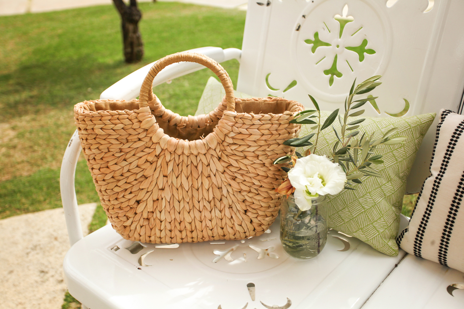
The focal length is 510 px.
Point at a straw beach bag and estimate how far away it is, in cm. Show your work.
Pixel: (187, 162)
Edge pixels: (85, 157), (278, 166)
Apparent span = sqrt((278 - 85)^2 + (166 - 157)^2) = 193 px
Actual span: about 33.1 cm
Distance = focal length * actual span / apparent span = 510 * 33.1 / 193 = 87.5 cm
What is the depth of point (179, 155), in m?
0.870
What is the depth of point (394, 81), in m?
1.050
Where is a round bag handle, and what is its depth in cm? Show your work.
Pixel: (189, 58)
Edge pixels: (145, 76), (229, 77)
Apparent span = sqrt((229 - 145)^2 + (77 - 76)^2) = 84 px
Actual span: about 14.2 cm
Distance = focal length * actual span / apparent span = 510 * 14.2 / 84 = 86.2 cm
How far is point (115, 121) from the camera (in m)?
0.827
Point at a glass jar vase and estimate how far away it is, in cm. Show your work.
Pixel: (303, 227)
Edge pixels: (303, 259), (313, 198)
Apparent span = sqrt((313 - 303)^2 + (259 - 198)^2) = 62 px
Actual span: about 10.7 cm
Distance = focal length * actual span / apparent span = 510 * 10.7 / 62 = 88.0 cm
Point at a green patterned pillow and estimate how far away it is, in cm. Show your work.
Pixel: (373, 192)
Edge pixels: (210, 77), (401, 201)
Apparent span = sqrt((401 - 210)^2 + (201 - 77)^2) = 228 px
Actual span: about 41.9 cm
Distance = focal length * actual span / apparent span = 510 * 41.9 / 228 = 93.7 cm
